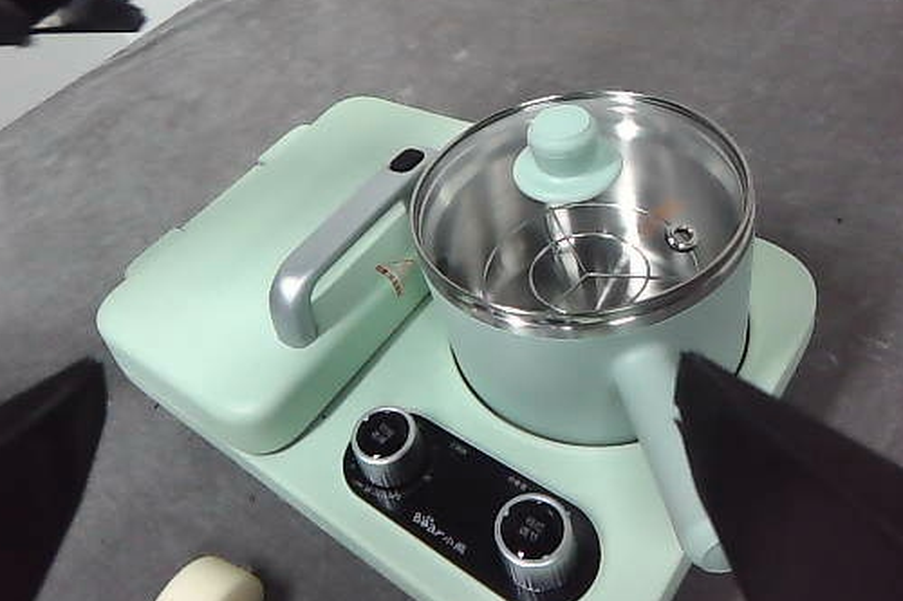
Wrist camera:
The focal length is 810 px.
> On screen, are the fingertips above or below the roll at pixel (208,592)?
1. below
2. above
2.
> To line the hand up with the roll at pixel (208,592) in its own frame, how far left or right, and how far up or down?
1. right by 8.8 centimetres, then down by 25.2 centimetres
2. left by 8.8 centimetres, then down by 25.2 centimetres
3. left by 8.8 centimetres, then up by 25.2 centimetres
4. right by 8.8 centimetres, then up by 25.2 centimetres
2.
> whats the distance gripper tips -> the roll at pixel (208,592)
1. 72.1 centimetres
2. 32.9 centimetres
2.
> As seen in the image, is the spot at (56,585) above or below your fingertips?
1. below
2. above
1.
